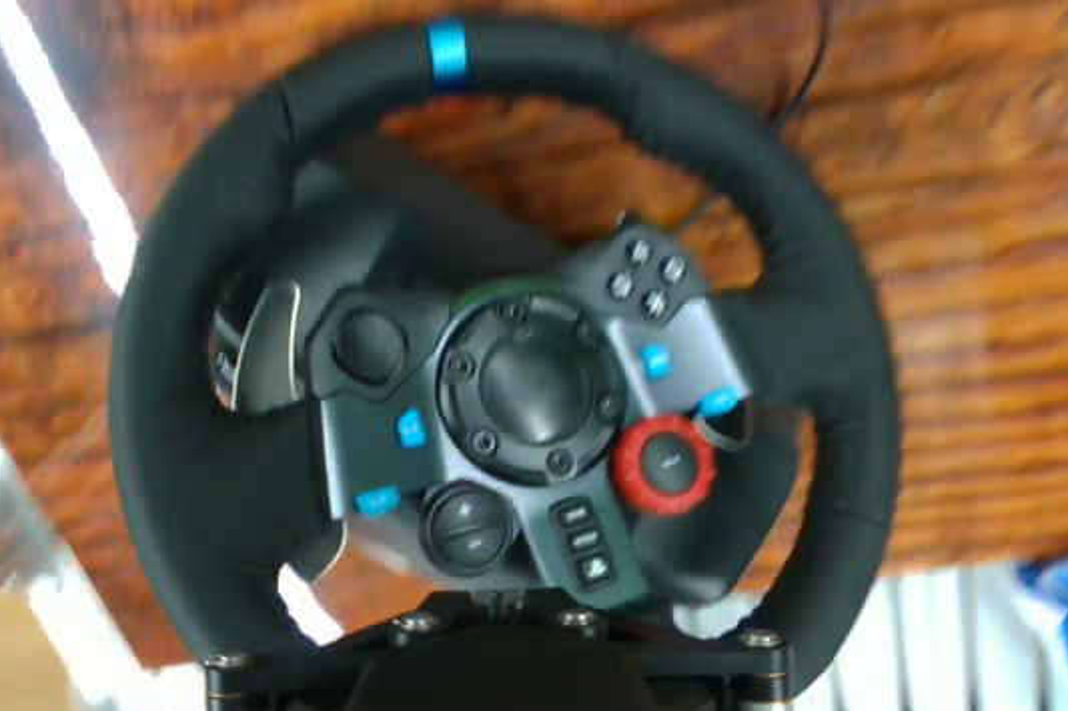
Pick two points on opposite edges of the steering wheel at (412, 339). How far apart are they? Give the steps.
Real span ≈ 26.8 cm
Opposite edges: (116, 322), (892, 369)
Apparent span = √((892 - 116)² + (369 - 322)²) = 777 px
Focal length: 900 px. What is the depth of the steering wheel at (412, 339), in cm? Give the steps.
Distance from the camera = focal length · real span / apparent span = 900 · 26.8 / 777 = 31.0 cm
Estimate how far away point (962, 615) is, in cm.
53.5
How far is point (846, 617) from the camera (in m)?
0.31
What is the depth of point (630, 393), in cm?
33.0
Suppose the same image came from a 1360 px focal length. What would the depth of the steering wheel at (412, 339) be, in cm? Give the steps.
Distance from the camera = focal length · real span / apparent span = 1360 · 26.8 / 777 = 46.9 cm
